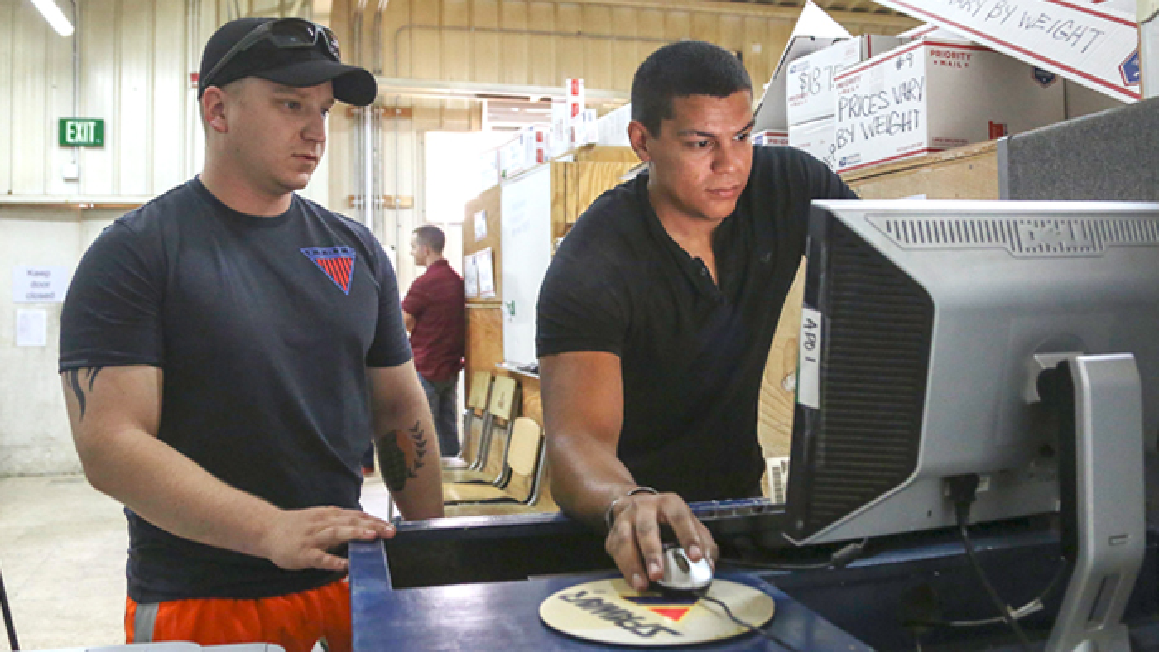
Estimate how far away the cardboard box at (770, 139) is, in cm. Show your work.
Endpoints: (751, 137), (788, 137)
Physical size: about 10.6 cm
Size in the image = 788 - 751 = 37 px
Focal length: about 900 px
Depth = focal length * physical size / size in the image = 900 * 10.6 / 37 = 257.8 cm
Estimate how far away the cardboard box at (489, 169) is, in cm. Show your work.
Endpoints: (488, 149), (488, 188)
Physical size: about 21.9 cm
Size in the image = 188 - 149 = 39 px
Depth = focal length * physical size / size in the image = 900 * 21.9 / 39 = 505.4 cm
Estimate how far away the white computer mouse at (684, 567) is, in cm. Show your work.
Endpoints: (656, 581), (712, 581)
Physical size: about 5.0 cm
Size in the image = 712 - 656 = 56 px
Depth = focal length * physical size / size in the image = 900 * 5.0 / 56 = 80.4 cm
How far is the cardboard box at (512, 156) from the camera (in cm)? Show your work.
Endpoints: (522, 133), (502, 178)
Physical size: about 24.0 cm
Size in the image = sqrt((522 - 502)^2 + (178 - 133)^2) = 49 px
Depth = focal length * physical size / size in the image = 900 * 24.0 / 49 = 440.8 cm
